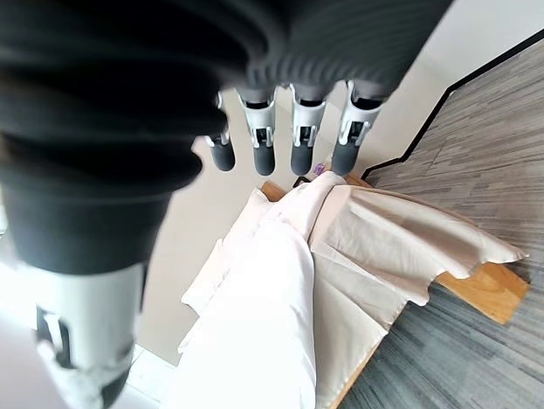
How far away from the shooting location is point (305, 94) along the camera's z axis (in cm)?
12.5

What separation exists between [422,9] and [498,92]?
188.0cm

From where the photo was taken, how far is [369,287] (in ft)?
2.375

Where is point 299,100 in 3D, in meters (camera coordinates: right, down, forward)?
(0.013, -0.050, 0.136)

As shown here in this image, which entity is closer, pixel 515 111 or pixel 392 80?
pixel 392 80

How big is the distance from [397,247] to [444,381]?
43.8 cm

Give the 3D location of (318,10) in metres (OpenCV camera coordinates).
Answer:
(0.010, -0.042, 0.063)

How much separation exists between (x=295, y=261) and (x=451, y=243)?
0.400 metres

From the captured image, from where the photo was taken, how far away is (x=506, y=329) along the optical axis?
739mm

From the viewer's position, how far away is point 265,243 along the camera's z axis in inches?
33.06

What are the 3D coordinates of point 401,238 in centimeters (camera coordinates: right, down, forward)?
(32.1, 8.5, 70.4)

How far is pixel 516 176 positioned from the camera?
1046 millimetres

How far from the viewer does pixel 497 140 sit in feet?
4.155

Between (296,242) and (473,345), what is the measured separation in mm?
583

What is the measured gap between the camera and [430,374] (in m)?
0.842

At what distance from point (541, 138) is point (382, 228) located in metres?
0.833

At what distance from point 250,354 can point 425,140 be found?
5.845ft

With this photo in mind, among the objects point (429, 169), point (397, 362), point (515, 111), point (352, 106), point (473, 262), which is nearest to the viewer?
point (352, 106)

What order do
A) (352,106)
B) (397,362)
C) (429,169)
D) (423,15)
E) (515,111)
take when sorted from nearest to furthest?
(423,15) → (352,106) → (397,362) → (515,111) → (429,169)

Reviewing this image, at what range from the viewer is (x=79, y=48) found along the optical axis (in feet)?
0.148

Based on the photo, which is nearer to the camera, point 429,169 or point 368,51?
point 368,51

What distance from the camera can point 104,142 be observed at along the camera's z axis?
0.051 metres

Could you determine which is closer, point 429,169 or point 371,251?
point 371,251
